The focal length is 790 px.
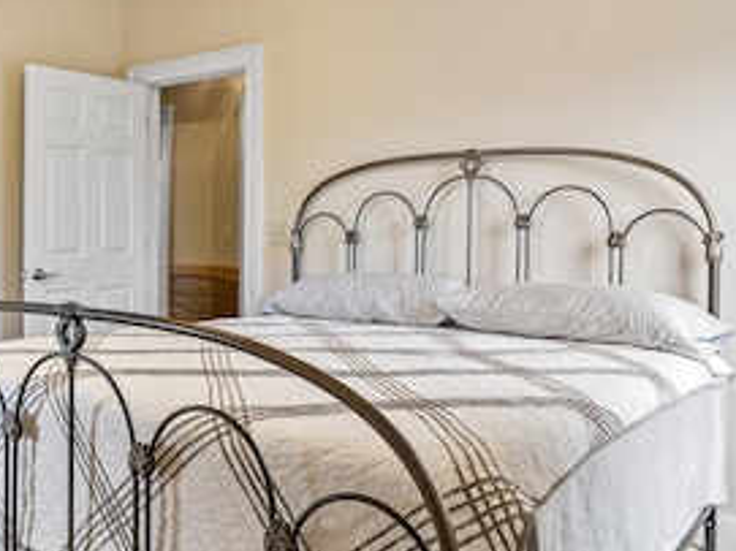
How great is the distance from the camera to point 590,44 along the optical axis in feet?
10.2

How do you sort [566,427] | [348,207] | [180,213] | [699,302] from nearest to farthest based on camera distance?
[566,427], [699,302], [348,207], [180,213]

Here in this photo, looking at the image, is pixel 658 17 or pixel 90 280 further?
pixel 90 280

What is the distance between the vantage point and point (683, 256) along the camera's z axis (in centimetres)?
296

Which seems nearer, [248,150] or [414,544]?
[414,544]

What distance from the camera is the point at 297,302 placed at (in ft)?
10.6

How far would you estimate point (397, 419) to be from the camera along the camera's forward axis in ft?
4.59

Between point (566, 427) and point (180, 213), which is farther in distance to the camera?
point (180, 213)

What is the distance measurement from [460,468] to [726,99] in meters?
2.13

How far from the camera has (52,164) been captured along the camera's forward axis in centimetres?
381

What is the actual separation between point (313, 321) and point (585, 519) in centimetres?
169

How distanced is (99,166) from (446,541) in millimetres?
3453

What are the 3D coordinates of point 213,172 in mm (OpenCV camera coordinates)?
(-1149, -758, 5617)

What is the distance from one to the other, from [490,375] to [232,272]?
3704mm

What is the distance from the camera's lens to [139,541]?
149 centimetres

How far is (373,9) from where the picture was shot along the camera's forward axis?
141 inches

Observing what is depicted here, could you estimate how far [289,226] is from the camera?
3864 millimetres

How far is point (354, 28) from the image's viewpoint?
11.9ft

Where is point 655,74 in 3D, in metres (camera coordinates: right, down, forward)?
(1.02, -0.73, 2.98)

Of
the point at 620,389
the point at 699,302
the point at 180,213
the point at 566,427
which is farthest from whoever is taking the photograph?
the point at 180,213

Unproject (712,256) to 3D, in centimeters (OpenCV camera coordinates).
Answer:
(114, -7, 283)

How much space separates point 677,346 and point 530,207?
952 millimetres

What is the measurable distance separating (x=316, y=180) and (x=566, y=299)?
1.52 m
